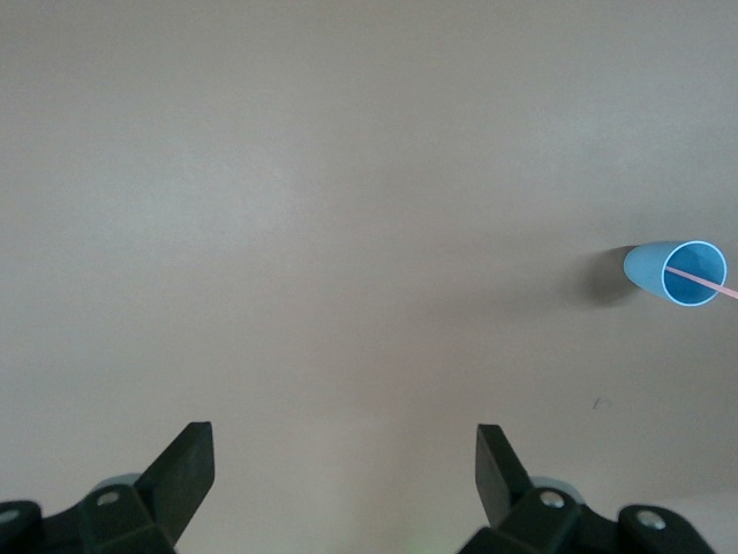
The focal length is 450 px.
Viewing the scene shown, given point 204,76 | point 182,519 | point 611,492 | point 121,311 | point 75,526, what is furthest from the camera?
point 611,492

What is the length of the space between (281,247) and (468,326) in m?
0.29

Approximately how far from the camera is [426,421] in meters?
0.66

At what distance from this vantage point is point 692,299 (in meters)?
0.55

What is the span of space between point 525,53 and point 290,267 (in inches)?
16.74

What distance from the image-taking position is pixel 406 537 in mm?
691

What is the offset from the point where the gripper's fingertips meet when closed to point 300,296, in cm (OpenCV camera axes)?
(-9.2, -4.2, 46.9)

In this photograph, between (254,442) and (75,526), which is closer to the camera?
(75,526)

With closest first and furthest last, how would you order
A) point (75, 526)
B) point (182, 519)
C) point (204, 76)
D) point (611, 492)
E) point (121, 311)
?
point (75, 526)
point (182, 519)
point (204, 76)
point (121, 311)
point (611, 492)

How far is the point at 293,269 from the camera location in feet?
2.06

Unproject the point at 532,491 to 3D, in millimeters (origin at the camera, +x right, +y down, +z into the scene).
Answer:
(41, 53, 113)

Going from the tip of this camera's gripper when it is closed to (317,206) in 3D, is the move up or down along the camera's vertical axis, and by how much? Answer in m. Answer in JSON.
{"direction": "up", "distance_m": 0.166}

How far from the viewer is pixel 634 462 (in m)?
0.68

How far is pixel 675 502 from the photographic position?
685 millimetres

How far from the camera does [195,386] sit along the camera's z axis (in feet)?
2.14

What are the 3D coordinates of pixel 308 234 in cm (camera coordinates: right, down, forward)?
(-8.9, -6.5, 62.0)

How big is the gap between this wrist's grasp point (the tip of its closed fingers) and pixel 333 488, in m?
0.57

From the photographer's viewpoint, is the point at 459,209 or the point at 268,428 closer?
the point at 459,209

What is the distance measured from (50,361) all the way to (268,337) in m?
0.32

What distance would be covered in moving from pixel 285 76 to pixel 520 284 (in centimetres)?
42.8

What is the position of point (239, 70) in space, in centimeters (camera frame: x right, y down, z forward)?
(-17.6, -27.9, 58.7)

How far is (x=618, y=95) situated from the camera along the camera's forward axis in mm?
594

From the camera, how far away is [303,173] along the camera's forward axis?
0.61 metres

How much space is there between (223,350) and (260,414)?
0.363ft

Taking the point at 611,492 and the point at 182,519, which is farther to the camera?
the point at 611,492

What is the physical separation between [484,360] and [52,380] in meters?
0.63

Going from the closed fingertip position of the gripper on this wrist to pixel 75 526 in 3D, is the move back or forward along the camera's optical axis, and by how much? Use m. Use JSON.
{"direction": "back", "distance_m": 0.064}
